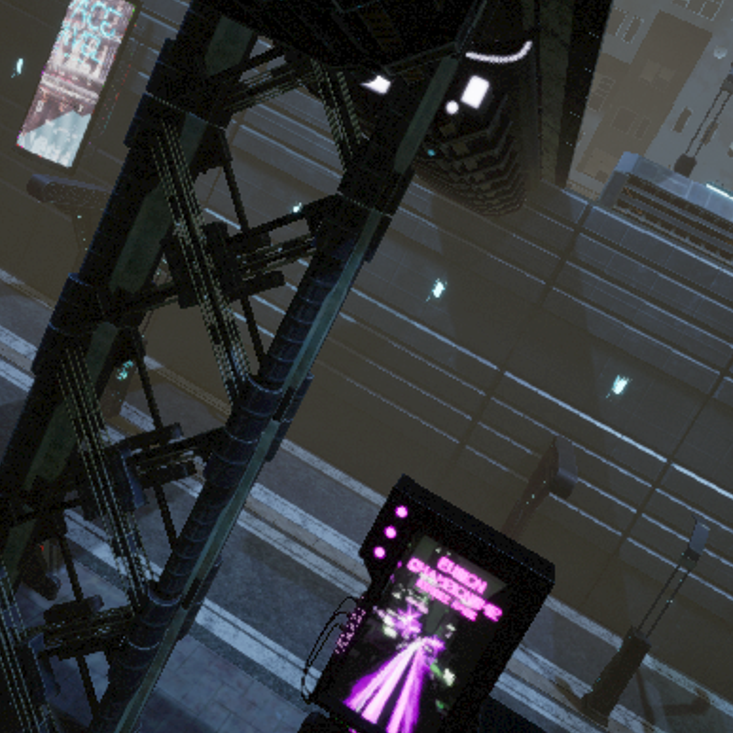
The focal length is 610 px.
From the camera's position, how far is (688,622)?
1929 cm

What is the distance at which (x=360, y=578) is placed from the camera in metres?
16.7

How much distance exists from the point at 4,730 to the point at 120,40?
21003mm

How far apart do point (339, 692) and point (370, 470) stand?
13138mm

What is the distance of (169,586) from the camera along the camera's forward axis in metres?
7.89

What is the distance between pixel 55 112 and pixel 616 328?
70.9 feet

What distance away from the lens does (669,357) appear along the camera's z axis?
1802 centimetres

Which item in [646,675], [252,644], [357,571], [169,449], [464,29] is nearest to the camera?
[464,29]

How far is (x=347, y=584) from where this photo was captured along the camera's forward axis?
16256mm

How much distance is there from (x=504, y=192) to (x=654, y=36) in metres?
26.1

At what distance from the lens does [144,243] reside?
821 cm

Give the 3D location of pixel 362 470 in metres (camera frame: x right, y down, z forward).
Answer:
(-0.01, 3.56, 21.75)

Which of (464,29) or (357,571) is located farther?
(357,571)

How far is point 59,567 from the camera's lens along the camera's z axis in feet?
42.2

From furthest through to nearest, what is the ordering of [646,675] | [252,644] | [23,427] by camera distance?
[646,675]
[252,644]
[23,427]

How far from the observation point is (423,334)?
20174mm

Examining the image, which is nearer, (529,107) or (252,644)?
(529,107)

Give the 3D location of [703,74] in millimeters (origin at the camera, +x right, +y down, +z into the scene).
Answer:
(17342, -14991, 28400)

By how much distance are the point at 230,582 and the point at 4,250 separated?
17.6m

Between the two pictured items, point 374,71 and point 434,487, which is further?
point 434,487

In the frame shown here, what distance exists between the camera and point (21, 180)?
2375 cm

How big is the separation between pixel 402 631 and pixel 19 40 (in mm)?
25464

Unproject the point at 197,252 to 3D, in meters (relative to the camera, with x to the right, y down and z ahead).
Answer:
(-1.90, -1.34, 7.12)
